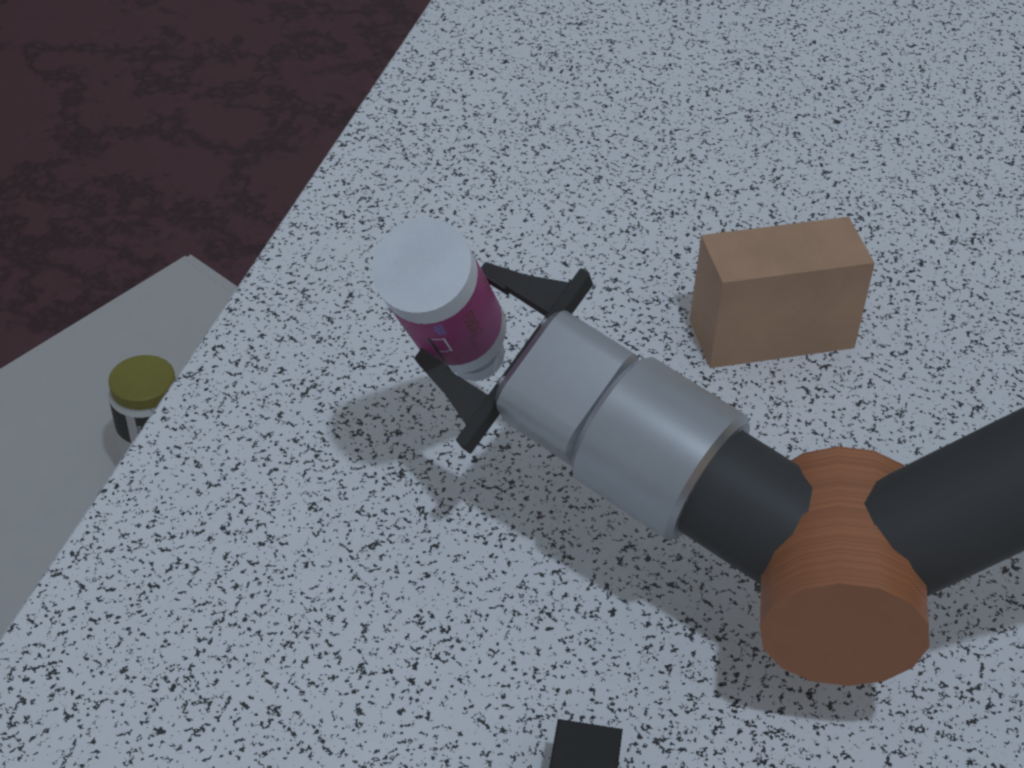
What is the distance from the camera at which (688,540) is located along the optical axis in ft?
2.738

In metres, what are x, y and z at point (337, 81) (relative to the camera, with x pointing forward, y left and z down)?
(2.734, 0.292, -0.506)

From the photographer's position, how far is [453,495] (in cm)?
85.2

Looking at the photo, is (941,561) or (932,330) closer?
(941,561)

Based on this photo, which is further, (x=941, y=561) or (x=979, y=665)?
(x=979, y=665)

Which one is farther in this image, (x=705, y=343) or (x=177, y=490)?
(x=705, y=343)

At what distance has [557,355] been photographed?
2.483ft

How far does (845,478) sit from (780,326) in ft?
0.681

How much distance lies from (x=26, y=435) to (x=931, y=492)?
1090mm

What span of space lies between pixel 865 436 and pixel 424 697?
289mm

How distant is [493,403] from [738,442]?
0.119m

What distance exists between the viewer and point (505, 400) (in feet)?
2.485

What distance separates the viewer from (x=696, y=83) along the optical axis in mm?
1119

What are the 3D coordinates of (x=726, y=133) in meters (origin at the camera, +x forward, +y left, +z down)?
(1.080, -0.142, -0.165)

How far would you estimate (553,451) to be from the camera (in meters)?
0.771

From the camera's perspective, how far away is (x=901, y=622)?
68.9cm

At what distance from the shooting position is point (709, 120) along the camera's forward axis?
1089mm
